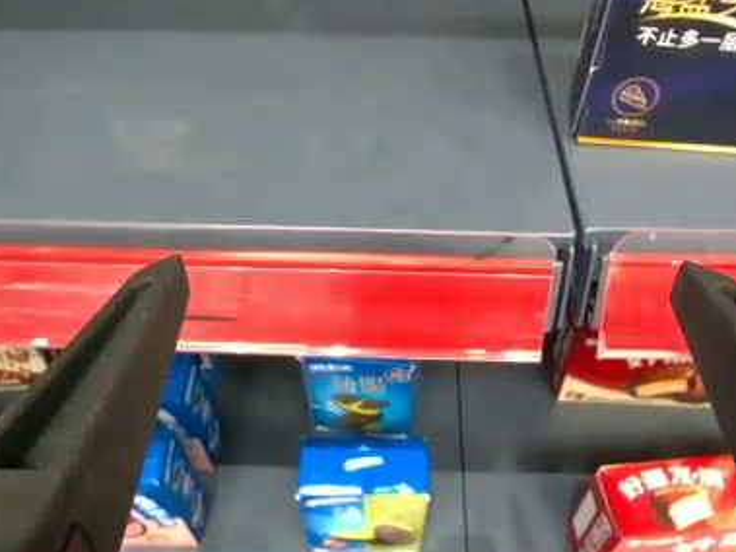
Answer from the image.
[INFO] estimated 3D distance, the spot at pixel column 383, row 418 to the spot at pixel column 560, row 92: 15.2 inches
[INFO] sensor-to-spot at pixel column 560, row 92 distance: 11.1 inches
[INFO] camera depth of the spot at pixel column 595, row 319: 9.3 inches
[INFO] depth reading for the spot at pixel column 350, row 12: 13.2 inches
